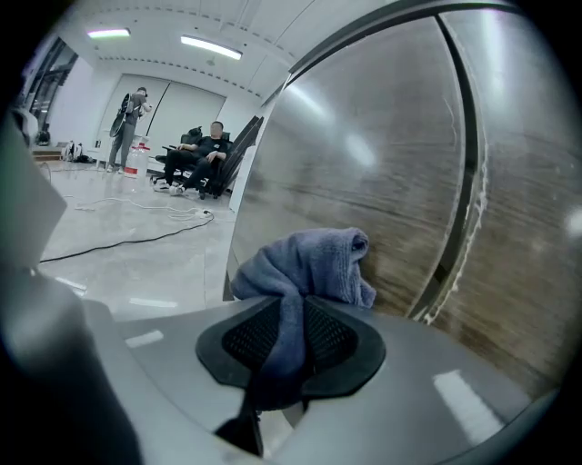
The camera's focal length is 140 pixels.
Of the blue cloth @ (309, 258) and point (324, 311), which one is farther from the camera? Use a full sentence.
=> When point (324, 311) and the blue cloth @ (309, 258) are compared by camera distance, the farther is the blue cloth @ (309, 258).
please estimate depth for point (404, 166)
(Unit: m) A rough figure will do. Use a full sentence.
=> From the lens, point (404, 166) is about 0.06 m away.
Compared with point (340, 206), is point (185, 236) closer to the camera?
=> No.
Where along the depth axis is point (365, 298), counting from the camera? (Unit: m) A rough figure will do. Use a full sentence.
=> In camera coordinates, point (365, 298) has a depth of 0.09 m.
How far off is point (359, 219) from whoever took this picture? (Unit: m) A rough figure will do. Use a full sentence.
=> In this image, the depth of point (359, 219) is roughly 0.08 m.
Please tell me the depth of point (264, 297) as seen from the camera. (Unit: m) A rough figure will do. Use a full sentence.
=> Measured from the camera, point (264, 297) is 0.10 m away.
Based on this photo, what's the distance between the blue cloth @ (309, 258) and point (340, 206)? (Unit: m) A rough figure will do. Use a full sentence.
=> distance from the blue cloth @ (309, 258) to point (340, 206) is roughly 0.05 m
